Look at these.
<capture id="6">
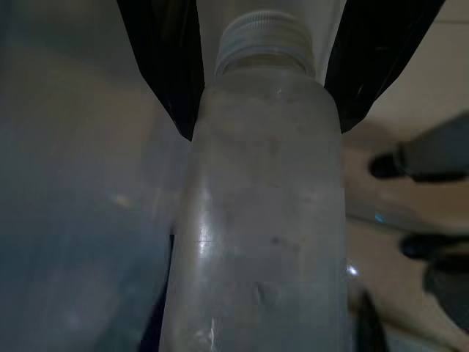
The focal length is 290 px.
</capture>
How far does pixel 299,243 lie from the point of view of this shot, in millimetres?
approximately 69 mm
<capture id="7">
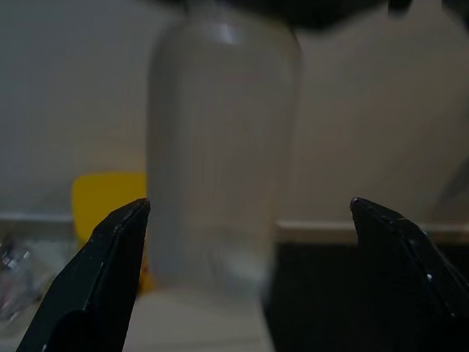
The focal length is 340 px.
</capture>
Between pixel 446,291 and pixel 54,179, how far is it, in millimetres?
approximately 940 mm
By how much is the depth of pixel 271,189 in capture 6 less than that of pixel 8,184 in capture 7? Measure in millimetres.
772 mm
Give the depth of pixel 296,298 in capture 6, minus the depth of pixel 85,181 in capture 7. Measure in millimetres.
-755 mm
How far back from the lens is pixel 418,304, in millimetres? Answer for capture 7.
approximately 71 mm
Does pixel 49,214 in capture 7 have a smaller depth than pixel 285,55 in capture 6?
no
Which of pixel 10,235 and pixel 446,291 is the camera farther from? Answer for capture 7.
pixel 10,235
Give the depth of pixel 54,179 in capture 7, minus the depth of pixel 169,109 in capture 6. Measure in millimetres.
777 mm
